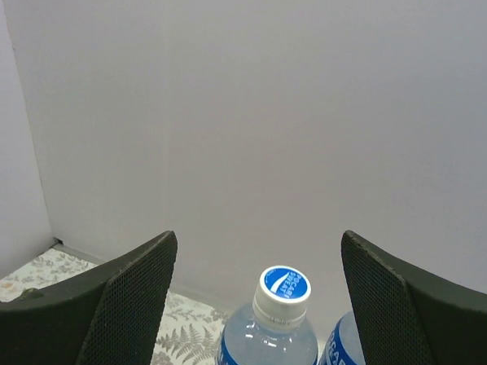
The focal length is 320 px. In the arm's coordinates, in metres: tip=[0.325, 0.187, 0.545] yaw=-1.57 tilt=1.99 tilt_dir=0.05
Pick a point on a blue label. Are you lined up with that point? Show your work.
Blue label: at (287, 283)
Spot straight below the gripper: (242, 350)
Offset right in the image ~ 0.021 m
Offset up in the image ~ 0.015 m
Image right, in the arm's axes = (cos(yaw), sin(yaw)) = (cos(-1.57), sin(-1.57)) = (0.001, -1.000)
Image up, in the arm's axes = (-sin(yaw), cos(yaw)) = (1.000, 0.001)
Move = offset right * image right + offset up * image up = 0.021 * (0.001, -1.000) + 0.015 * (1.000, 0.001) = (0.015, -0.021) m
New position = tip + move = (0.325, 0.187) + (0.015, -0.021) = (0.340, 0.166) m
Distance to move = sqrt(0.015**2 + (-0.021)**2) = 0.026 m
Lined up (within 0.02 m)? 0.026 >= 0.02, so no
